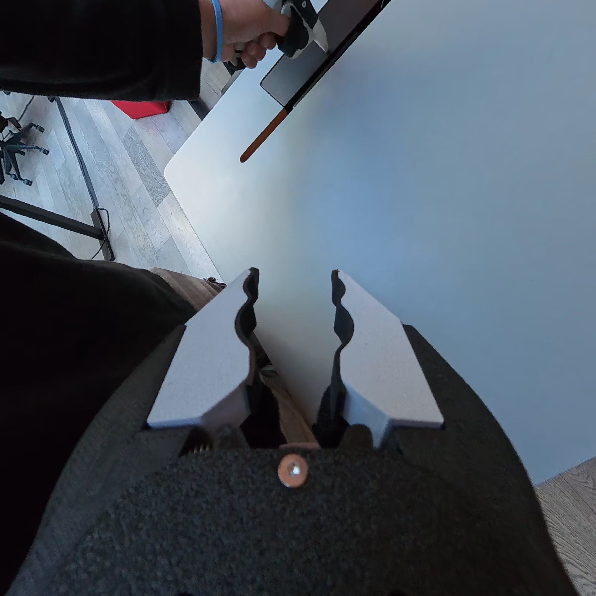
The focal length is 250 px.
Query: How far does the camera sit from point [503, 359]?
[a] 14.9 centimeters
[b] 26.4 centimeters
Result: b
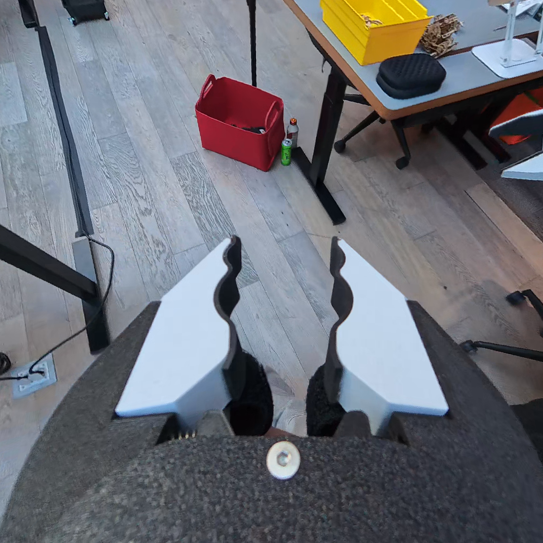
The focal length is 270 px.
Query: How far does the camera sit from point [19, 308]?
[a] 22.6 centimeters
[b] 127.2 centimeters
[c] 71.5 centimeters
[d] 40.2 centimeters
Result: b
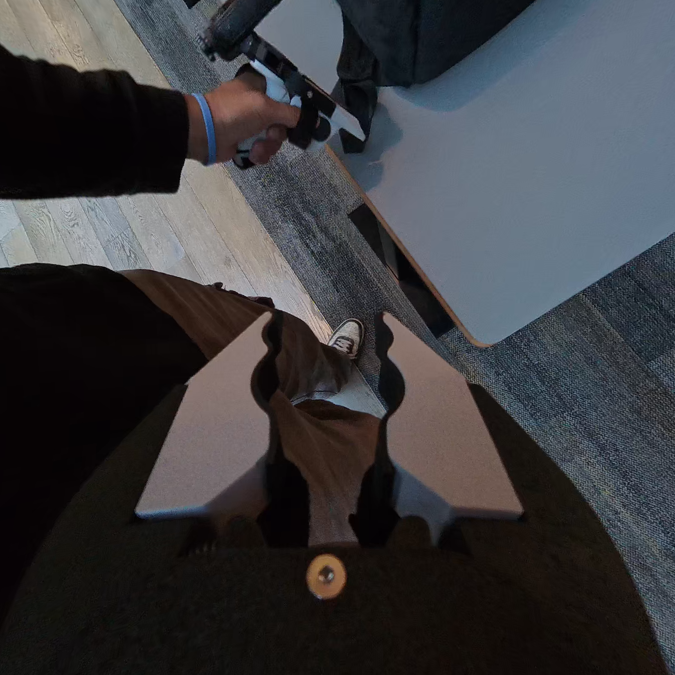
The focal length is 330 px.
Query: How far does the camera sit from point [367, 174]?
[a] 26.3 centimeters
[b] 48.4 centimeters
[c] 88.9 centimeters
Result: b
